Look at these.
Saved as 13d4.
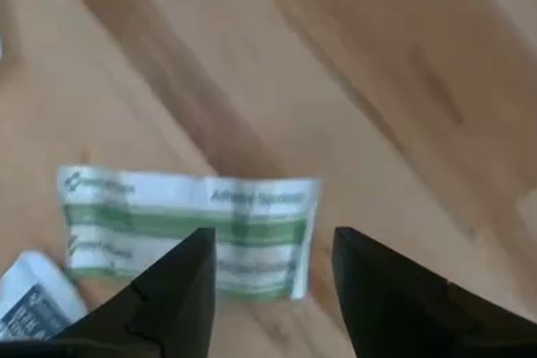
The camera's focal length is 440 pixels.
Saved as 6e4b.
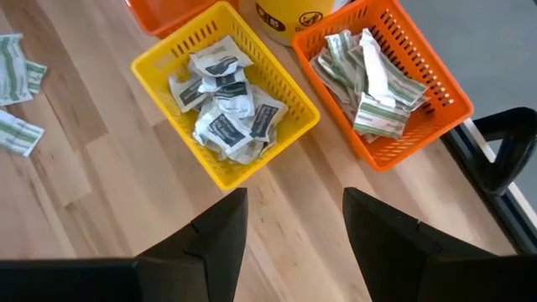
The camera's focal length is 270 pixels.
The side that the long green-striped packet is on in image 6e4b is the left.
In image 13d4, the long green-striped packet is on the left.
